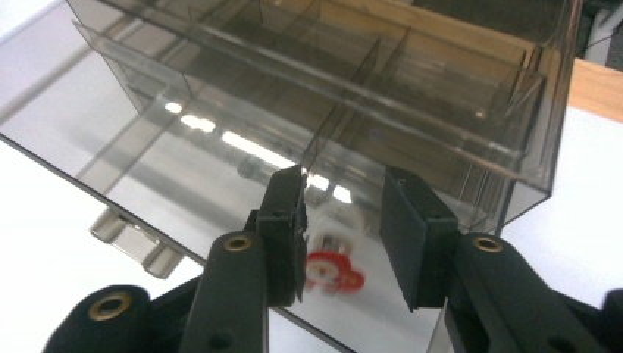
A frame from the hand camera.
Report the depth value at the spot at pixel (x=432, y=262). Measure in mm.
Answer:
About 72 mm.
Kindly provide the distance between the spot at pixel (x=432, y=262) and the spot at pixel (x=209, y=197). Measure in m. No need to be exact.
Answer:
Straight line: 0.17 m.
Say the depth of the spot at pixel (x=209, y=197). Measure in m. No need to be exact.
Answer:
0.21 m, roughly.
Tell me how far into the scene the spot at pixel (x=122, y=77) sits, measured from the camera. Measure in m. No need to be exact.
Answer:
About 0.20 m.
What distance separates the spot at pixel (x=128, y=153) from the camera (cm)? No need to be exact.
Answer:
Roughly 23 cm from the viewpoint.
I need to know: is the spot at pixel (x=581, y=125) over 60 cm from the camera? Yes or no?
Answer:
No
